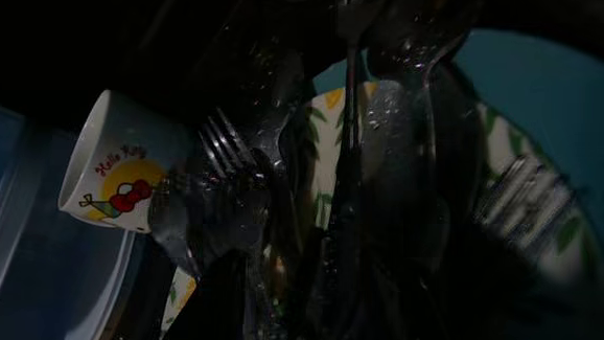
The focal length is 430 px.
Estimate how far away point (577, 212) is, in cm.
9.3
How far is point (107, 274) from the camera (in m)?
0.347
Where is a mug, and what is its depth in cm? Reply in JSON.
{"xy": [129, 144], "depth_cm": 25.3}
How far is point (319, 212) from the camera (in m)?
0.141
